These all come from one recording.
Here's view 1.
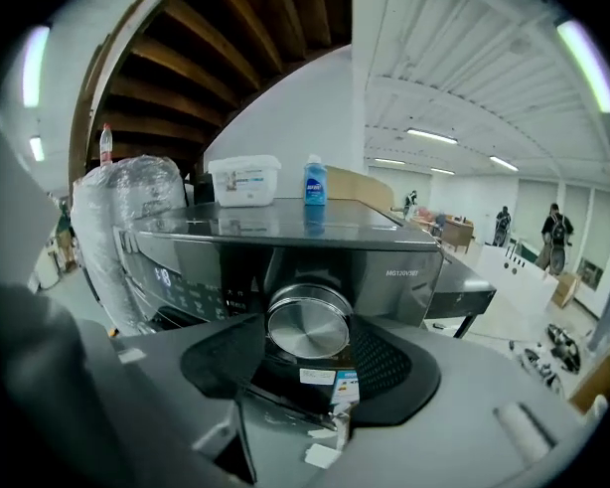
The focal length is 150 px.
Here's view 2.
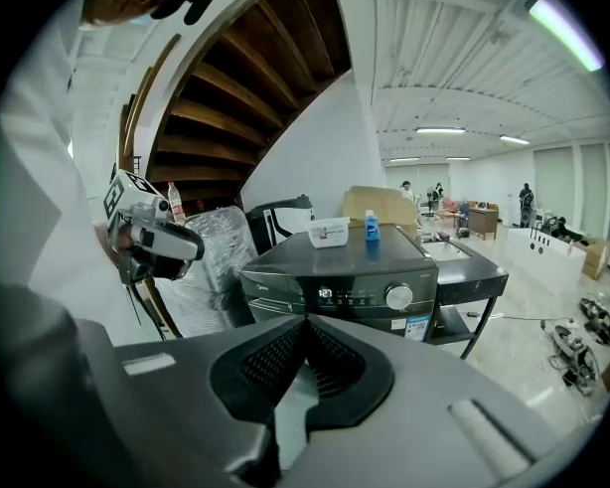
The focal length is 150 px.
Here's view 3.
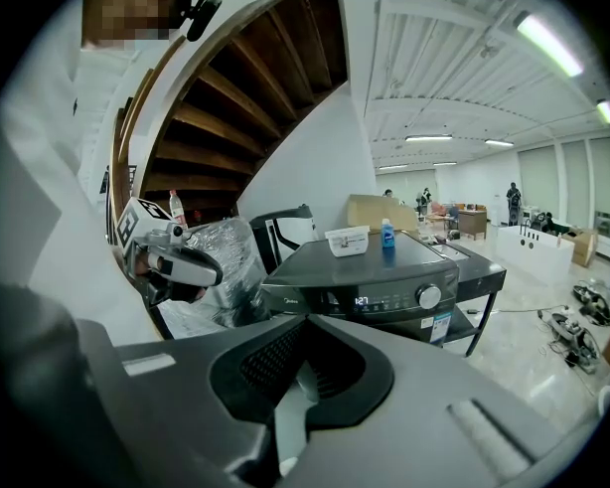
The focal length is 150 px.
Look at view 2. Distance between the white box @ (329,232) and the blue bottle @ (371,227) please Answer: 0.16 m.
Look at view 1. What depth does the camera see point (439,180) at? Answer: 4.03 m.
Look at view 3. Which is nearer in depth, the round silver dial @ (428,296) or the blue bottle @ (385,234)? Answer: The round silver dial.
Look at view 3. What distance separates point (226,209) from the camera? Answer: 1.99 m.
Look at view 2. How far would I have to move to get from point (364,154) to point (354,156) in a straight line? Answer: 0.12 m.
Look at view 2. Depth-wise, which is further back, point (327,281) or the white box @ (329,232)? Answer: The white box @ (329,232).
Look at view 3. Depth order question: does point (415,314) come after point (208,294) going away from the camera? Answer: Nope.
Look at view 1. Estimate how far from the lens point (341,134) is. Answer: 1.29 m.
